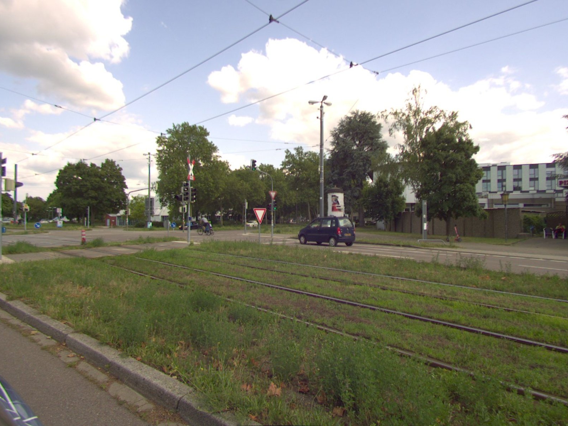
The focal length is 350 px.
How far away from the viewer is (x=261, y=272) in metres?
9.97

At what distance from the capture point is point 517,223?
2657 cm

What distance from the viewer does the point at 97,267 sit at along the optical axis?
10332mm

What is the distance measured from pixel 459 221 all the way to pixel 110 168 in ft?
206

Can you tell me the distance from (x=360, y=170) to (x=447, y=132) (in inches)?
934

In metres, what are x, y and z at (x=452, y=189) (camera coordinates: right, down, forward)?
(11.98, -1.60, 25.20)

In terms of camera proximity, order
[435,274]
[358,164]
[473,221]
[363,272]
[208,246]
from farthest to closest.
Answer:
1. [358,164]
2. [473,221]
3. [208,246]
4. [363,272]
5. [435,274]

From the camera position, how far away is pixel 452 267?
389 inches

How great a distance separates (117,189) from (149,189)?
81.3 ft

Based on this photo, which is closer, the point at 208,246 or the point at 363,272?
the point at 363,272

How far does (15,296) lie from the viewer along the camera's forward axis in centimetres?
599

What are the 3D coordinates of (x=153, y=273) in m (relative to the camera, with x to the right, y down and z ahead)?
(-3.52, 1.60, 9.54)

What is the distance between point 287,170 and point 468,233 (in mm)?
31365

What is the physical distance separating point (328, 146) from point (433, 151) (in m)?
29.7

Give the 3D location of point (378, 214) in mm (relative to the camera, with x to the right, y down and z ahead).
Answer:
(10835, 190, 40708)

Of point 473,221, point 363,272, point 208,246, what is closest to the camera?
point 363,272

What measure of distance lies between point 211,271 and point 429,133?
25131mm

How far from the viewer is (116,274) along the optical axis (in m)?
9.34

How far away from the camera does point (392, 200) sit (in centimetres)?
4009

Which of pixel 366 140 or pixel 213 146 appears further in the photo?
pixel 213 146

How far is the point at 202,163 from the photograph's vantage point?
6343cm

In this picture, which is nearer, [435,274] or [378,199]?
[435,274]

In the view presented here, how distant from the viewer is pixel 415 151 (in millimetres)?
31168
